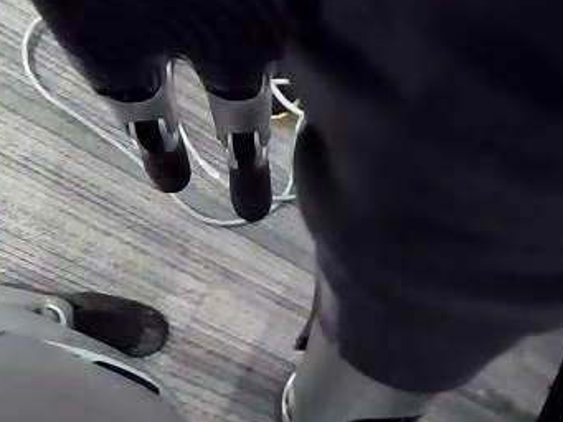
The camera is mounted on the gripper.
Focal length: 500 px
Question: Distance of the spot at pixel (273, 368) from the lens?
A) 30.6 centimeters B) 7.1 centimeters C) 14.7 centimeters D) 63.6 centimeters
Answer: D

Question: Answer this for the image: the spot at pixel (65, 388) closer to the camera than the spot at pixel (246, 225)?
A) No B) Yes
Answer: B

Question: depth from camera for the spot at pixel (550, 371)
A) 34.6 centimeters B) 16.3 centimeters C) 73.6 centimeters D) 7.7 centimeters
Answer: C

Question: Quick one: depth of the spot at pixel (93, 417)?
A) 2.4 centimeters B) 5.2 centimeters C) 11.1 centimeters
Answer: C

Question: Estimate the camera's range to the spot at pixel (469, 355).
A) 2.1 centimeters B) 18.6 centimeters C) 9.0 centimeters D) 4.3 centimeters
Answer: C

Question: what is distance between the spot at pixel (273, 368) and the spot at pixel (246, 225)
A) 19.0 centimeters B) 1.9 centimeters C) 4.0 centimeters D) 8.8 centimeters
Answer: A

